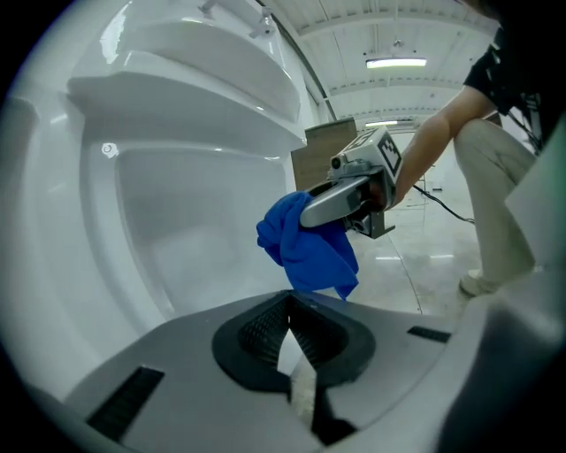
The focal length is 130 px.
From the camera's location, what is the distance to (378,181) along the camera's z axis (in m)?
0.14

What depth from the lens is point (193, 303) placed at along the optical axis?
22.7 centimetres

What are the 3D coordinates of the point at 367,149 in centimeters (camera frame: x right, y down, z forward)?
(10.3, -9.4, 13.7)

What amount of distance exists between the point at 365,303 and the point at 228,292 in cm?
36.1

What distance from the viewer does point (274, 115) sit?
133mm

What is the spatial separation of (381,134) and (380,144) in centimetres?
2.1

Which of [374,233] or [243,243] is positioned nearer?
[374,233]

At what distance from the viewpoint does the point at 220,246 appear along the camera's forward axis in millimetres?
296

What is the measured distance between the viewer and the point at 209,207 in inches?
10.32

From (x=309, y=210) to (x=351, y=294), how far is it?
0.35m

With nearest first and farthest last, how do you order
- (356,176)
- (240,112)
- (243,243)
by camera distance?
(240,112)
(356,176)
(243,243)

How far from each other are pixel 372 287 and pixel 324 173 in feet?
2.37

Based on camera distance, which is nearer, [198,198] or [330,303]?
[330,303]

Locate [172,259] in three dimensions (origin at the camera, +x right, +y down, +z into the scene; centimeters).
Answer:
(-21.3, 6.6, 20.7)

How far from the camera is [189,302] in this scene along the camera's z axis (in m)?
0.22

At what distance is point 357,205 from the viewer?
0.14m

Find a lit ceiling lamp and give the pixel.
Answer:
[395,62]

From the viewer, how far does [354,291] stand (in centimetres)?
35.4
